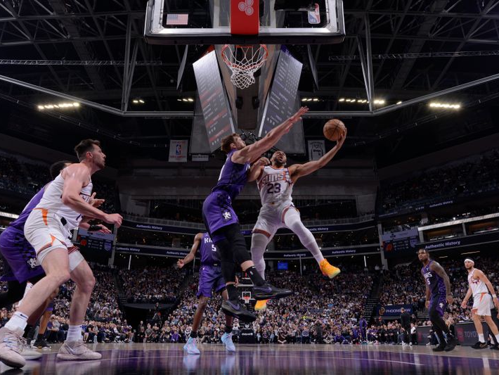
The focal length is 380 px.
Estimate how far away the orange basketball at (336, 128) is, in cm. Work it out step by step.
Endpoints: (322, 130), (346, 130)
Real size ~ 32.3 cm
Apparent size = 346 - 322 = 24 px
Distance from the camera = focal length * real size / apparent size = 380 * 32.3 / 24 = 511.4 cm
